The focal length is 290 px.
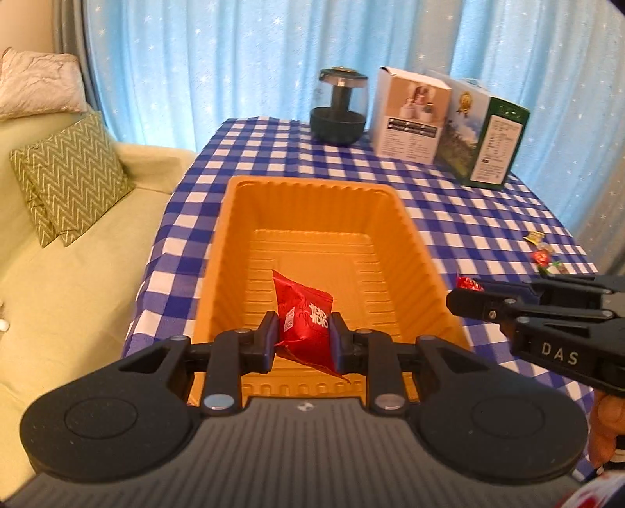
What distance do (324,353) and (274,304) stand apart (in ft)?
0.549

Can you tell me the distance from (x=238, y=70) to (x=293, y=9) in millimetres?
280

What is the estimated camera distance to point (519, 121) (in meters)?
0.433

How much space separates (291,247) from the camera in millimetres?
362

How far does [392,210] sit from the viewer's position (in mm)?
349

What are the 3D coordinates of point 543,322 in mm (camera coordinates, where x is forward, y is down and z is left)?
(102, 37, -115)

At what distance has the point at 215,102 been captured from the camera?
0.899 m

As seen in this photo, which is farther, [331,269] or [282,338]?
[331,269]

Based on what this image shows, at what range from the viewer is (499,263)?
37.7 cm

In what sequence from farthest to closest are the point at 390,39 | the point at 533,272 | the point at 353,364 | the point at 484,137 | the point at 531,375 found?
the point at 390,39 → the point at 484,137 → the point at 533,272 → the point at 531,375 → the point at 353,364

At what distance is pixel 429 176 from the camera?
543 mm

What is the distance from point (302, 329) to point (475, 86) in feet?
2.046

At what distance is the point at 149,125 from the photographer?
1.021 m

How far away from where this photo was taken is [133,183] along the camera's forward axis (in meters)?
1.000

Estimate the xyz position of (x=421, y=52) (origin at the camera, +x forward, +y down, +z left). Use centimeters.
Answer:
(59.2, -51.0, -30.6)

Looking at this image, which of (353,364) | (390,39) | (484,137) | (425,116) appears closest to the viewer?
(353,364)

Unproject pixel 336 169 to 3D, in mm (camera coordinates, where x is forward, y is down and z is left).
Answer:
(523, -144, -60)

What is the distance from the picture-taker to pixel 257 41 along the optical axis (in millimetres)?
733

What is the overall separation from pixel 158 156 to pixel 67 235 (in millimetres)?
440

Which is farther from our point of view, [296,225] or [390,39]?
[390,39]

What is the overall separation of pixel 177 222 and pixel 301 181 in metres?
0.175

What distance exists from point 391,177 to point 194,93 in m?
0.782

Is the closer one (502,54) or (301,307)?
(301,307)
